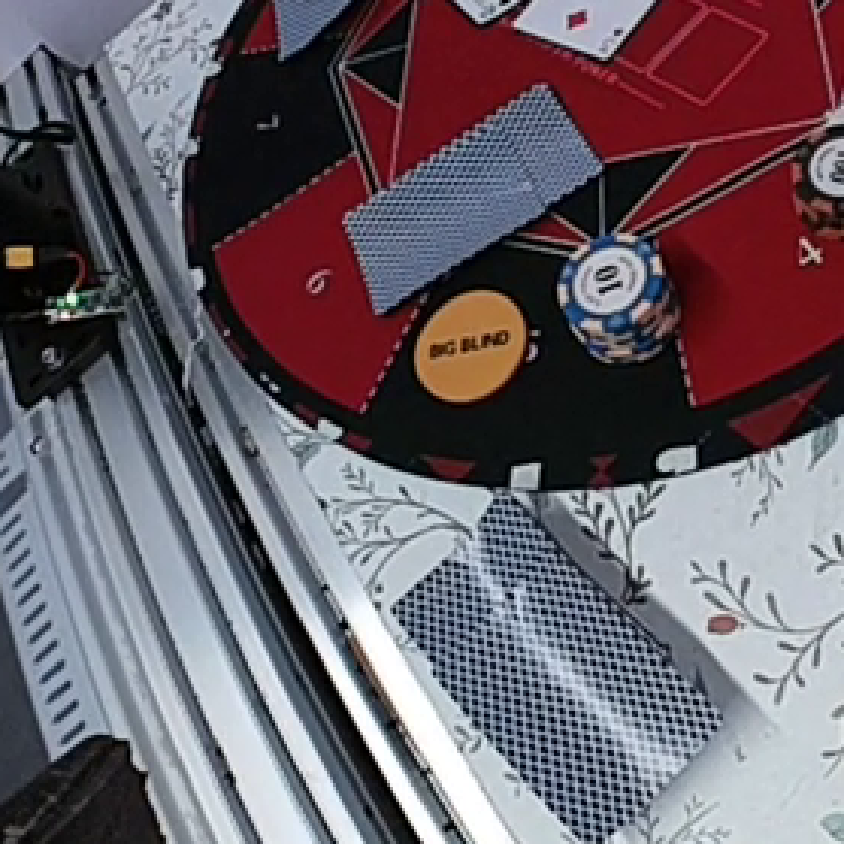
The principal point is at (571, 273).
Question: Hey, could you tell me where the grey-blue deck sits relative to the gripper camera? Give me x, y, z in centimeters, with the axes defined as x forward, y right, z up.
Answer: (31.8, -0.1, -13.0)

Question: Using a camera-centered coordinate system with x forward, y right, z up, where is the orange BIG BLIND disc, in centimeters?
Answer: (40.7, -4.0, -3.1)

